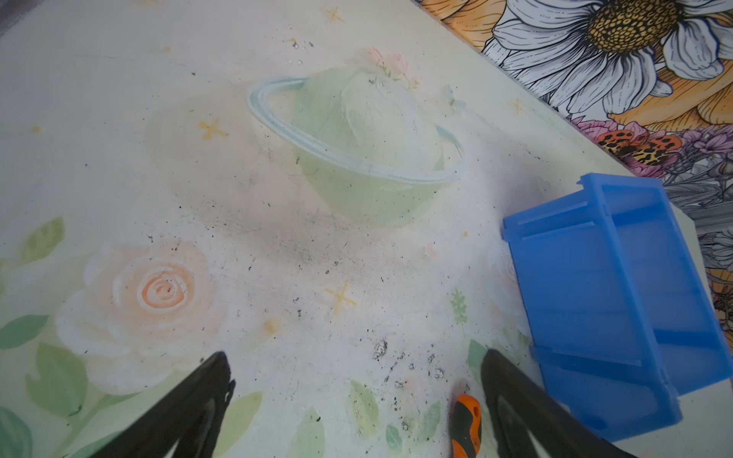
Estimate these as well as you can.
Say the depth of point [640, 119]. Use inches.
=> I'd estimate 19.2 in.
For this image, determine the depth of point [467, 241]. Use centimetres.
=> The depth is 31.5 cm.
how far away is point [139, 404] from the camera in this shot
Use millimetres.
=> It's 169 mm away.
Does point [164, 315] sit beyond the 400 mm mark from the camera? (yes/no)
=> No
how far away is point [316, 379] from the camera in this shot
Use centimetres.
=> Point [316, 379] sits about 21.2 cm away.
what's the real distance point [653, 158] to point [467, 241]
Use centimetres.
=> Looks like 56.8 cm.
